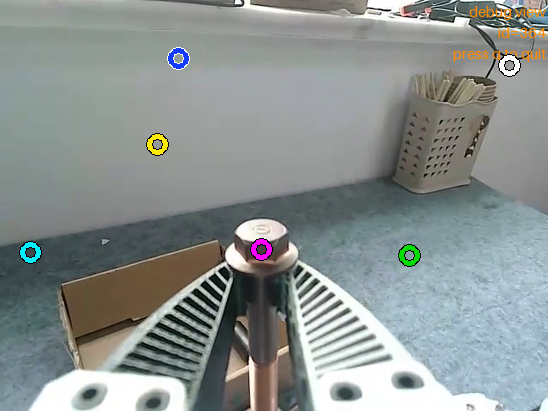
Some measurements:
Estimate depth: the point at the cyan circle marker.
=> Approx. 0.443 m.
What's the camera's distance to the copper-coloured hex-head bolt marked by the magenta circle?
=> Approx. 0.115 m.
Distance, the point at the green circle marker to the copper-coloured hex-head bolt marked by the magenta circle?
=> Approx. 0.427 m.
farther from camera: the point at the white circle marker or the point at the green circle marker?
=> The point at the white circle marker.
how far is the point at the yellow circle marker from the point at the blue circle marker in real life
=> Approx. 0.104 m.
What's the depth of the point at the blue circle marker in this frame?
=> Approx. 0.439 m.
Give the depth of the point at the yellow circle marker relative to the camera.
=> Approx. 0.477 m.
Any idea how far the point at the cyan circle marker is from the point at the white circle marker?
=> Approx. 0.778 m.
